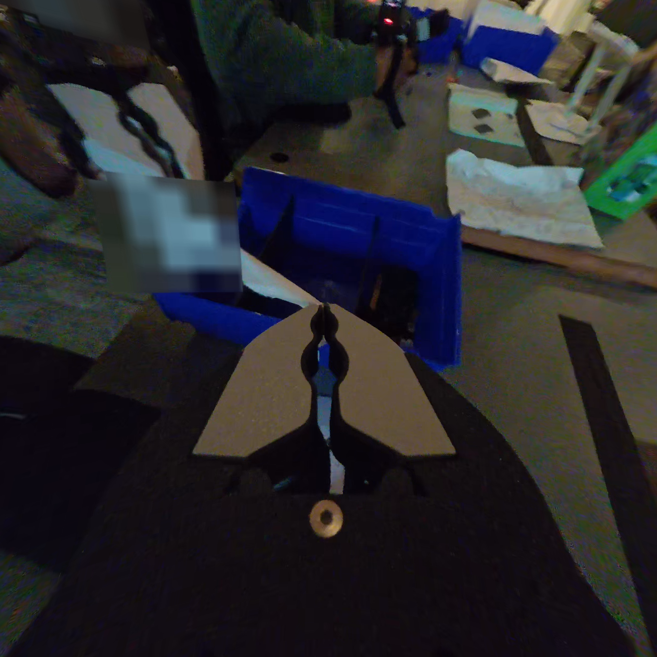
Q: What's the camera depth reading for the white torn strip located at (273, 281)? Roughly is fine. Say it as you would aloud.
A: Sixteen centimetres.
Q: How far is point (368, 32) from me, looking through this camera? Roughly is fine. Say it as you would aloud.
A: Sixty centimetres.
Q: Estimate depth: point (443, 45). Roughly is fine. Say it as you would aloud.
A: Ninety-five centimetres.
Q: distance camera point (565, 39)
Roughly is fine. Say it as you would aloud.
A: Four hundred twenty-two centimetres.
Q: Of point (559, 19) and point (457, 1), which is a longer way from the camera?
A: Point (559, 19).
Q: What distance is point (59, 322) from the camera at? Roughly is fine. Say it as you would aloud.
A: One hundred eight centimetres.
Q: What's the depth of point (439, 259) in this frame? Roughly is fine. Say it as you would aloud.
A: Thirty-five centimetres.
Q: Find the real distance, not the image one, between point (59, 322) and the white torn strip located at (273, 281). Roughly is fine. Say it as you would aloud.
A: One hundred thirty-eight centimetres.
